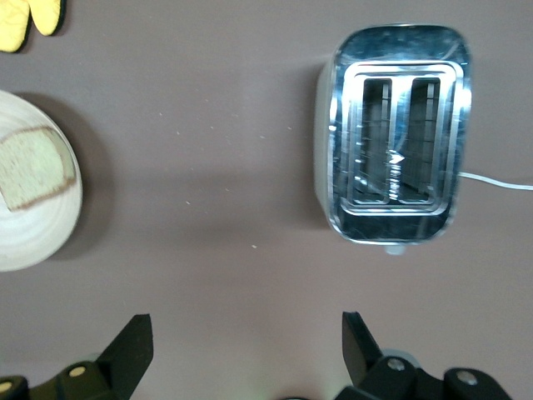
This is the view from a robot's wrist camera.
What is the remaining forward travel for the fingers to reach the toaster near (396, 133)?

21.2 centimetres in the pointing direction.

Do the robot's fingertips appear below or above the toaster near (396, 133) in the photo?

In the photo, the robot's fingertips are below the toaster near (396, 133).

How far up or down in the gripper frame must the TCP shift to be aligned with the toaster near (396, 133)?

11.2 centimetres up in the tool frame.

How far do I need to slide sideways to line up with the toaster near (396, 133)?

About 15.7 centimetres to the right, I think.

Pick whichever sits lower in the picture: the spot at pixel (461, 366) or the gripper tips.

The spot at pixel (461, 366) is lower in the picture.

